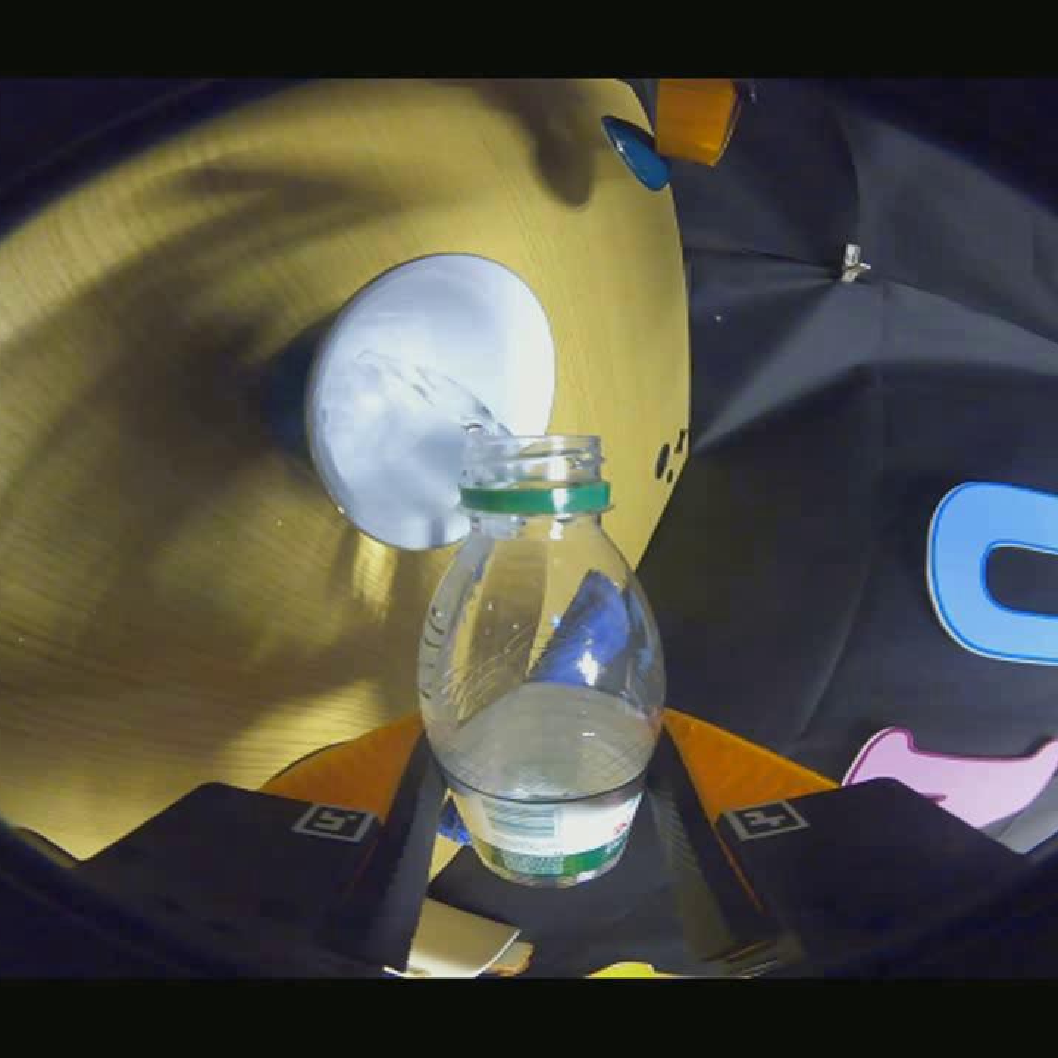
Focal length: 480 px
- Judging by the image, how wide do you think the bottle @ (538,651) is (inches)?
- The bottle @ (538,651): about 2.2 inches.
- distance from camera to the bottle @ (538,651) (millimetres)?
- I'd say 99 millimetres.
